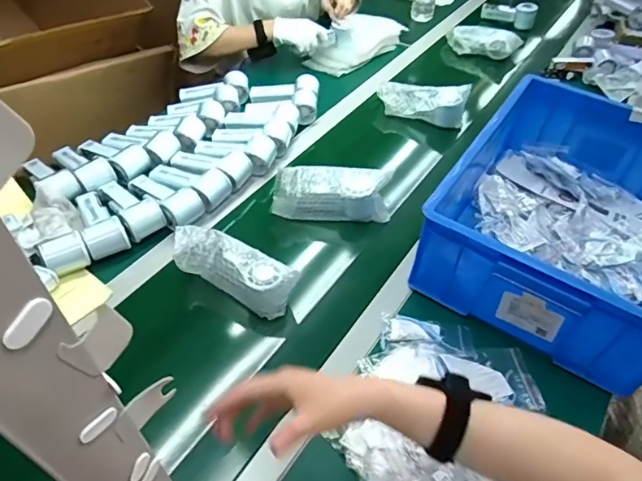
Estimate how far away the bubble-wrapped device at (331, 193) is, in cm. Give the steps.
Endpoints: (270, 206), (387, 210)
Actual size ≈ 20.8 cm
Size in the image = √((387 - 270)² + (210 - 206)²) = 117 px
Focal length ≈ 470 px
Depth = focal length · actual size / size in the image = 470 · 20.8 / 117 = 83.6 cm
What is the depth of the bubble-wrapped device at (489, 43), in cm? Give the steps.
Endpoints: (446, 34), (520, 46)
Actual size ≈ 20.3 cm
Size in the image = √((520 - 446)² + (46 - 34)²) = 75 px
Depth = focal length · actual size / size in the image = 470 · 20.3 / 75 = 127.2 cm
